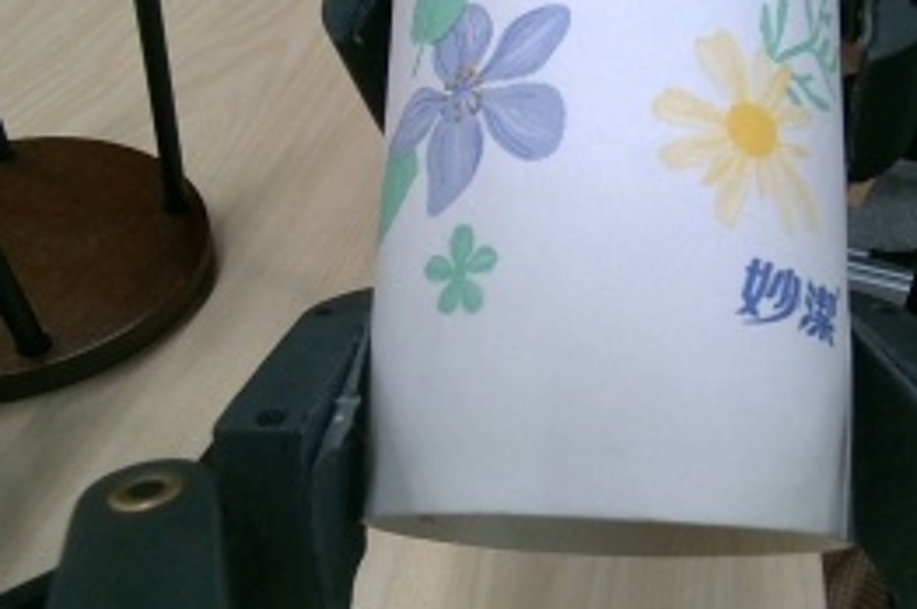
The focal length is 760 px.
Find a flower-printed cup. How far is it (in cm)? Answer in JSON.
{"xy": [610, 365], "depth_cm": 6.9}
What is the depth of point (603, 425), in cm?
6.8
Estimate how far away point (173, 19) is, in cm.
35.4
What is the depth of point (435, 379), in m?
0.07
